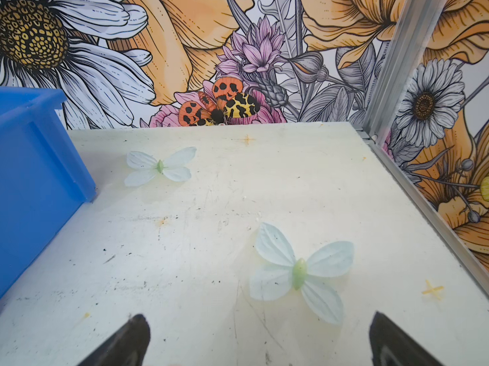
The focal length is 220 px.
Q: Under 40 cm from my fingertips to the bin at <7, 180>?
A) Yes
B) No
A: A
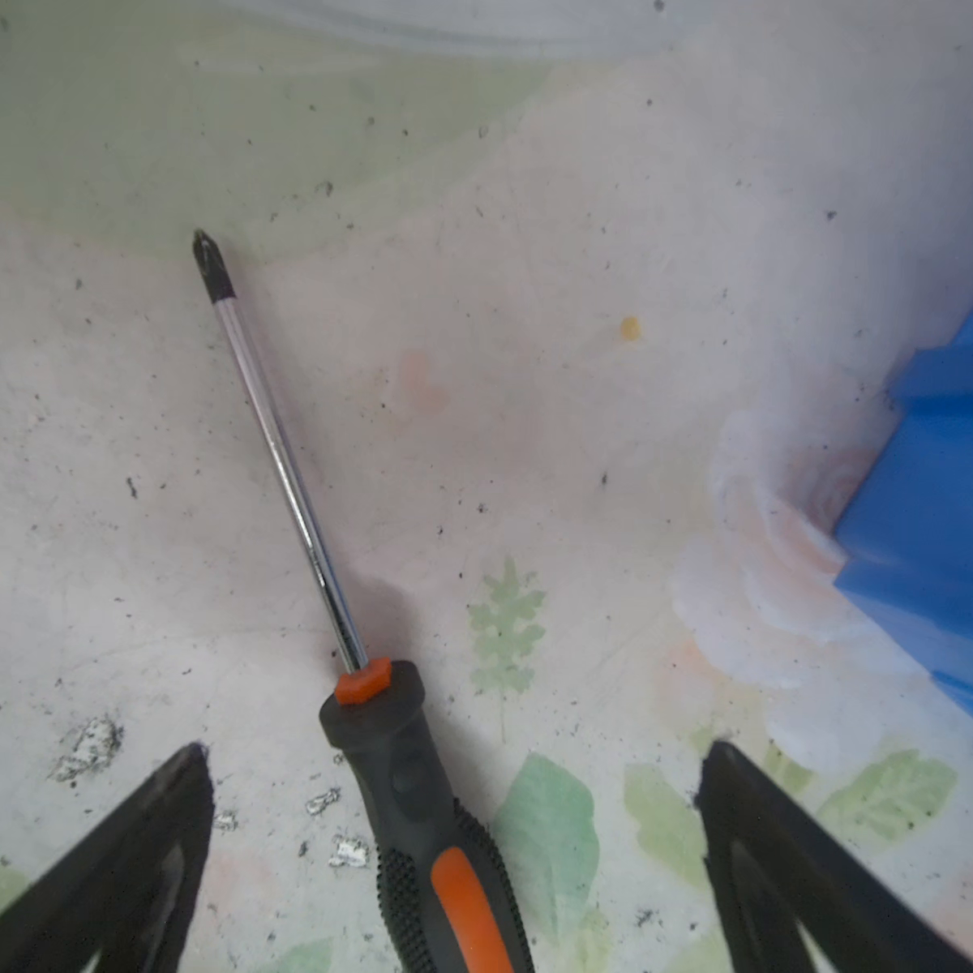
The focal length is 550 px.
Q: Under 8 cm from my fingertips to the screwdriver at <424, 809>?
A) Yes
B) No
A: A
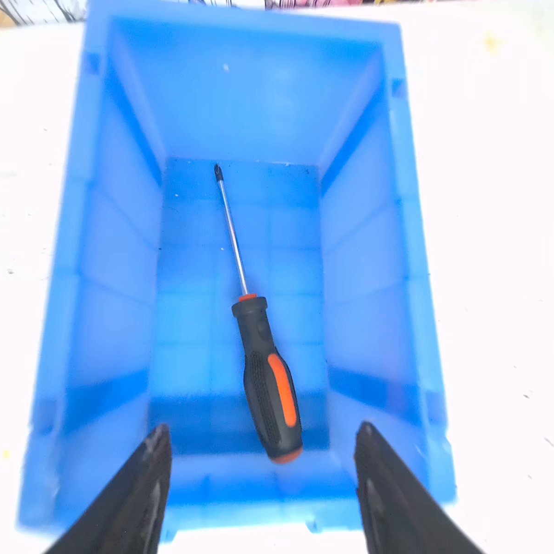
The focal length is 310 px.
Q: Under 7 cm from my fingertips to the screwdriver at <267, 378>?
A) No
B) Yes
A: A
